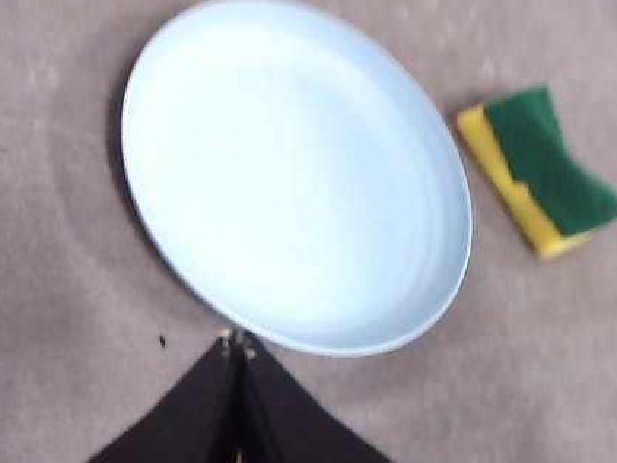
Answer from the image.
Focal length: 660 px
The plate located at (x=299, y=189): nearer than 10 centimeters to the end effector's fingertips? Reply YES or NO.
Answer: NO
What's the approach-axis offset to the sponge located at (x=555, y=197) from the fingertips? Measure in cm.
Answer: Around 29.2 centimeters forward.
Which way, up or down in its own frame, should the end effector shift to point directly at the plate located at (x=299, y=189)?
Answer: In the end effector's frame, pointing straight at the plate located at (x=299, y=189) requires the gripper to move down.
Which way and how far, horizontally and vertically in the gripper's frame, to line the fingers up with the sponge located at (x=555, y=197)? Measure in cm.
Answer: Move the gripper 19.9 centimeters to the right and 6.2 centimeters down.
